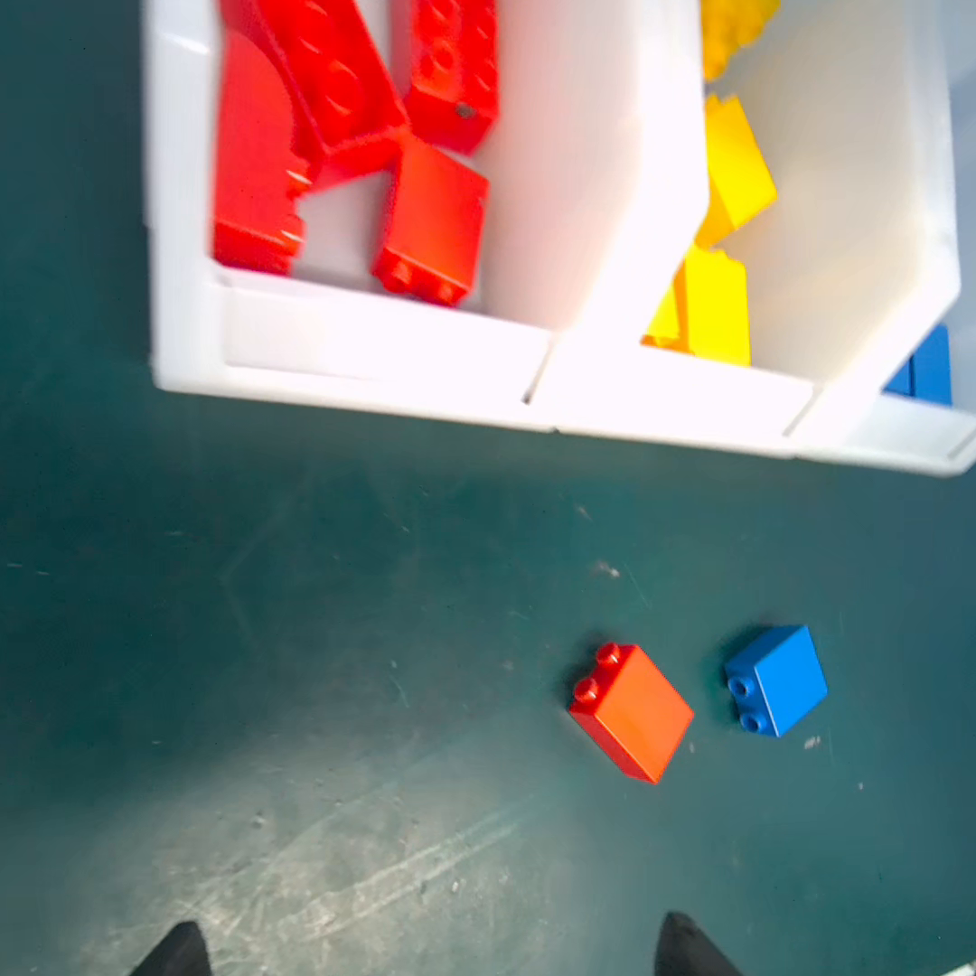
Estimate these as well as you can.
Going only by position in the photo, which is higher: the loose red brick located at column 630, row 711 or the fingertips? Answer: the loose red brick located at column 630, row 711
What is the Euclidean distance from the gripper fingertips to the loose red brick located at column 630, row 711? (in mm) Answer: ~147mm
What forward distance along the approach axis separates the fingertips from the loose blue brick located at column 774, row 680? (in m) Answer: ~0.147m
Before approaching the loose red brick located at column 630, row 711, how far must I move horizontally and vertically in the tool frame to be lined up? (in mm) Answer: 75mm to the right, 52mm down
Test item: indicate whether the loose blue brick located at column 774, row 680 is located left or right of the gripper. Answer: right
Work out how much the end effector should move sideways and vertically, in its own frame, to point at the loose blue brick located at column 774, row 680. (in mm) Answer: 147mm to the right, 61mm down
